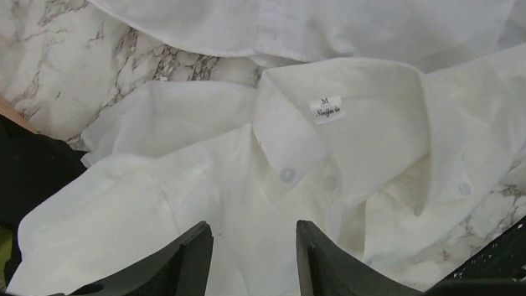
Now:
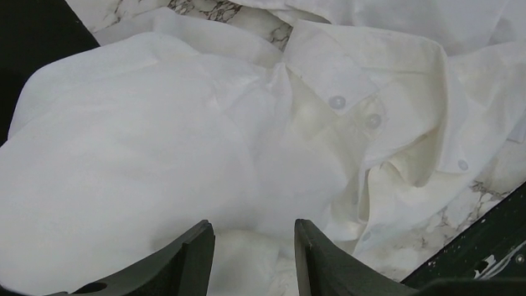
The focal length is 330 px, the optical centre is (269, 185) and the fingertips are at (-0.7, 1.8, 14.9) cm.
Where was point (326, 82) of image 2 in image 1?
[279, 151]
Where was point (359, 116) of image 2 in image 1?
[318, 178]
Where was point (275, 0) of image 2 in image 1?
[246, 47]
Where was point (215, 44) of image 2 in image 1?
[196, 106]
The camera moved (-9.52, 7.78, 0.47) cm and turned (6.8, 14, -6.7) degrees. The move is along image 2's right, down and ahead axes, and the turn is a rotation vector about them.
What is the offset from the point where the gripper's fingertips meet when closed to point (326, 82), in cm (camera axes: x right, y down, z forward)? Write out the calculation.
Same point in image 1: (279, 151)
Lens distortion: small
Without the rotation = (279, 151) rotated by (-6.8, -14, 6.7) degrees = (199, 187)
Disparity in x = 199 - 326 = -127 px
Pixels from centre = 199 - 269 = -70 px
Depth = (focal length * move right - pixels from centre * move ahead) / disparity = (330 * (-9.52) - (-70) * 0.47) / (-127) = (-3141.6 - (-32.9)) / (-127) = -3108.7 / (-127) = 24.5 cm
Right of the camera = (x - centre x) * depth / focal length = (326 - 269) * 24.5 / 330 = 4.2 cm
Down from the camera = (y - centre y) * depth / focal length = (82 - 185) * 24.5 / 330 = -7.6 cm
From the fingertips = (right, down, depth) - fingertips = (4.2, -7.6, 24.5) - (-0.7, 1.8, 14.9) = (4.9, -9.4, 9.6) cm
Would the fingertips close on that exact spot? no
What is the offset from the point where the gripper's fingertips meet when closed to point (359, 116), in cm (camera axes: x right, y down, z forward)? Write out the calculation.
Same point in image 1: (318, 178)
Lens distortion: small
Without the rotation = (318, 178) rotated by (-6.8, -14, 6.7) degrees = (235, 218)
Disparity in x = 235 - 359 = -124 px
Pixels from centre = 235 - 269 = -34 px
Depth = (focal length * move right - pixels from centre * move ahead) / disparity = (330 * (-9.52) - (-34) * 0.47) / (-124) = (-3141.6 - (-15.98)) / (-124) = -3125.62 / (-124) = 25.2 cm
Right of the camera = (x - centre x) * depth / focal length = (359 - 269) * 25.2 / 330 = 6.9 cm
Down from the camera = (y - centre y) * depth / focal length = (116 - 185) * 25.2 / 330 = -5.3 cm
From the fingertips = (right, down, depth) - fingertips = (6.9, -5.3, 25.2) - (-0.7, 1.8, 14.9) = (7.6, -7.1, 10.3) cm
Would the fingertips close on that exact spot? no
